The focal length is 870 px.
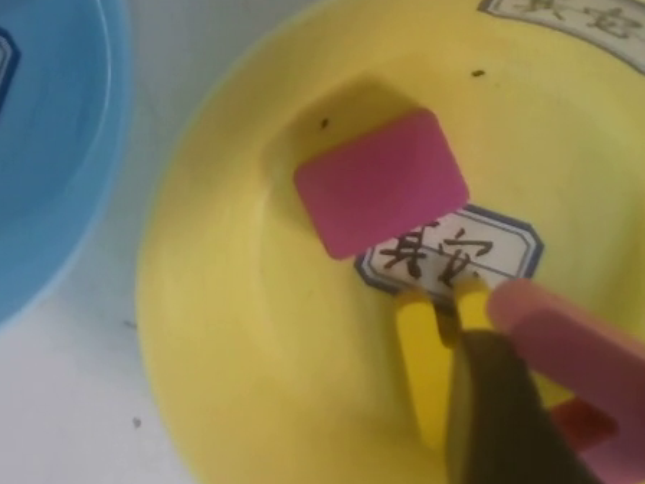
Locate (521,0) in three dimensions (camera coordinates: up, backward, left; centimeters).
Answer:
(4.3, -15.6, -3.5)

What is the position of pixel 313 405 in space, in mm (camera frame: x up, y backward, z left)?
(-38, -202, 2)

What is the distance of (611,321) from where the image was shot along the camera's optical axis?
0.647ft

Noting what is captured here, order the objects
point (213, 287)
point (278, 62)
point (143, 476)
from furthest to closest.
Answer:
point (143, 476)
point (213, 287)
point (278, 62)

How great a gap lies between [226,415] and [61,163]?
0.069 m

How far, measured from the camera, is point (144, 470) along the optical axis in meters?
0.212

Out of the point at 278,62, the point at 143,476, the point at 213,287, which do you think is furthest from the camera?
the point at 143,476

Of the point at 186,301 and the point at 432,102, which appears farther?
the point at 432,102

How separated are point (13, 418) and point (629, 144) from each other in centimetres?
15.6

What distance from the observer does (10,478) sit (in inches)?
8.44

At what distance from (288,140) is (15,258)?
0.213ft

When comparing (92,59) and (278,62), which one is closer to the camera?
(278,62)

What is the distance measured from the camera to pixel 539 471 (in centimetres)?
8.1

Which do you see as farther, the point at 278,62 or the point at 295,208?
the point at 295,208

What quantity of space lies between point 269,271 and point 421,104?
1.98 inches

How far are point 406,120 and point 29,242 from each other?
0.286ft

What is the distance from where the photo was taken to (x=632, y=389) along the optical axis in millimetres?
119

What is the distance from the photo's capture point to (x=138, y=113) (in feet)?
0.640

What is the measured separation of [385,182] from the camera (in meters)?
0.183

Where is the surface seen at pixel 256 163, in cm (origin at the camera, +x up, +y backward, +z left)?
(1.7, -19.0, 1.4)

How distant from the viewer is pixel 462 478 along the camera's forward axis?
0.080 m

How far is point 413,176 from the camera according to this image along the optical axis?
183 millimetres

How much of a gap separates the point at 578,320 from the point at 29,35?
0.442ft
